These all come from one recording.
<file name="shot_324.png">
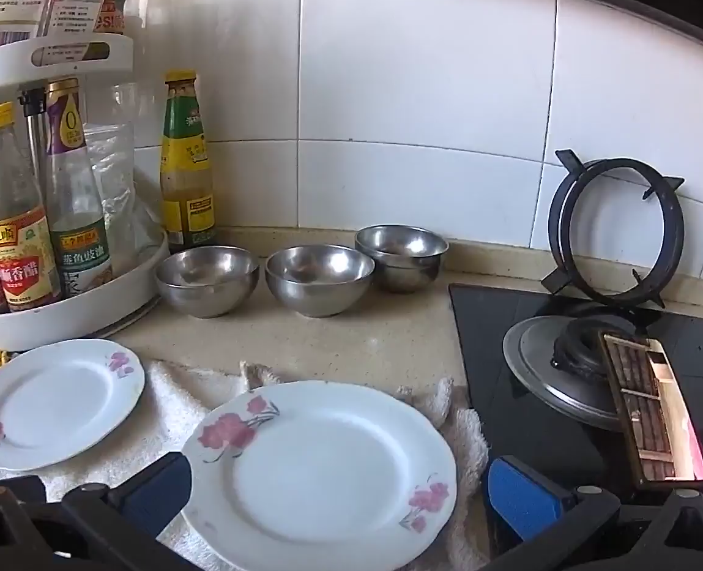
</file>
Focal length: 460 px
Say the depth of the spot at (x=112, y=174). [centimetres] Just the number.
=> 46.1
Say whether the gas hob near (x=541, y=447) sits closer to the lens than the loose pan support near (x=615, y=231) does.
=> Yes
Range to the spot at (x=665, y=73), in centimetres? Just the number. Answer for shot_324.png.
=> 48.0
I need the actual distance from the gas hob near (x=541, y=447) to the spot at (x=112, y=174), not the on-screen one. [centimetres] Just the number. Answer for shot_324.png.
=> 50.7
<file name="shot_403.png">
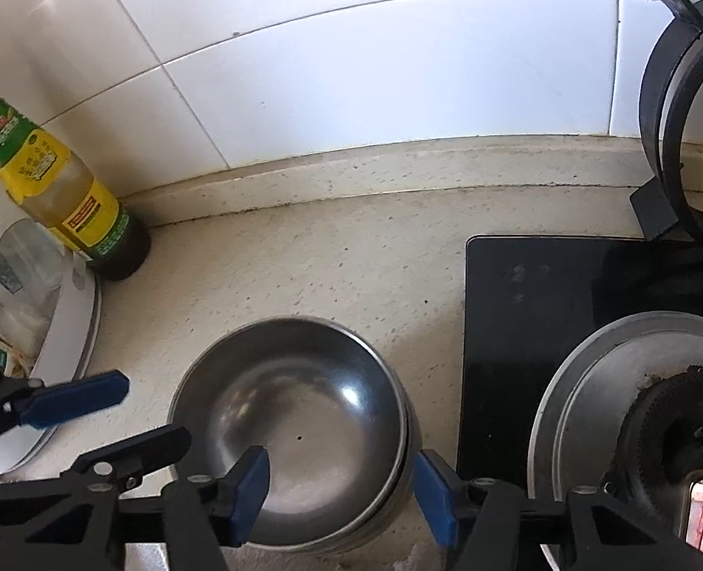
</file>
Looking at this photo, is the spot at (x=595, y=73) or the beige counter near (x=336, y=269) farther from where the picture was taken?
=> beige counter near (x=336, y=269)
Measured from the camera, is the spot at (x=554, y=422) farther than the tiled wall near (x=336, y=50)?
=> No
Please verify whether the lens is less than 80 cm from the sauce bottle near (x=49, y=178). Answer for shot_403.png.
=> Yes
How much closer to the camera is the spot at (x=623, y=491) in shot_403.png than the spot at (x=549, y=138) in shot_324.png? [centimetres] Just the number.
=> 35.3
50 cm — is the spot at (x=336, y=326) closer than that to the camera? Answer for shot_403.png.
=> Yes
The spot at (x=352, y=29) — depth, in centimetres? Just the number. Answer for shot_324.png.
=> 51.7
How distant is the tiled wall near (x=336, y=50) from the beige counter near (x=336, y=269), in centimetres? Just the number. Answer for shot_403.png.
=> 16.8
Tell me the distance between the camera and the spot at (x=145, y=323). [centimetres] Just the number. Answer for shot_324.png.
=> 46.3
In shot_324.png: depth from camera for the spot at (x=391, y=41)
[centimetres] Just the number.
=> 52.0
